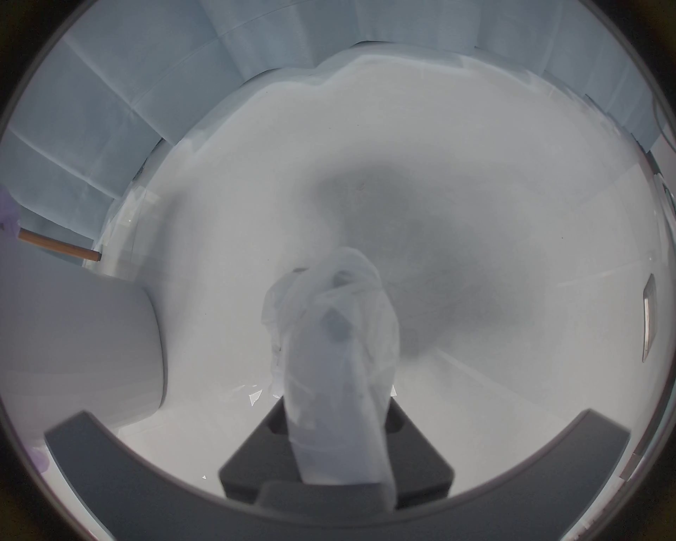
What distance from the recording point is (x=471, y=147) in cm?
11.7

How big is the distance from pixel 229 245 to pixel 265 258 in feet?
0.145

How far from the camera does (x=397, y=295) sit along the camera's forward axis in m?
0.117

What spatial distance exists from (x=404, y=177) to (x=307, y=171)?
0.270 ft

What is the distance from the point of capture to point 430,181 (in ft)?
0.401

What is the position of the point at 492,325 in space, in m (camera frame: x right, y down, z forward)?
(0.108, 0.037, 0.099)

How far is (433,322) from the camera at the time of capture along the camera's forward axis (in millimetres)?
109

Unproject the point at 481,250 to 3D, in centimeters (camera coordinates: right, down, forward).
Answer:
(10.3, -1.5, 10.7)

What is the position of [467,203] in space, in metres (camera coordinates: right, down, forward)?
(0.099, -0.051, 0.113)

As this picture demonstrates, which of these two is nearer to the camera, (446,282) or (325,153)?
(446,282)

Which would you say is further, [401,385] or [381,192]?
[381,192]

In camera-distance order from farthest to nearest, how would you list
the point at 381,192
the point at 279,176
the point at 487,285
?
1. the point at 279,176
2. the point at 381,192
3. the point at 487,285

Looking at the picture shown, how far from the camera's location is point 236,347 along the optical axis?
13.5 centimetres

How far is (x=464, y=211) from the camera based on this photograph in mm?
113

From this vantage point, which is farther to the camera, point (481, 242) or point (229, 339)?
point (229, 339)

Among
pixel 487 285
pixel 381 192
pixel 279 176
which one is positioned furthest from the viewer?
pixel 279 176

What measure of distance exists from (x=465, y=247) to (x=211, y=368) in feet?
0.774

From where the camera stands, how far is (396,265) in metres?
0.120

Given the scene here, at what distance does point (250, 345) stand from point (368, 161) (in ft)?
0.592

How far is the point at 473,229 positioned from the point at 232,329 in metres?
0.206

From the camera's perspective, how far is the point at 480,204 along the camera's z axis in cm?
11.1

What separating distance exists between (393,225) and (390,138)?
0.280 feet

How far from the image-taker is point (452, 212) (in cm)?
11.5
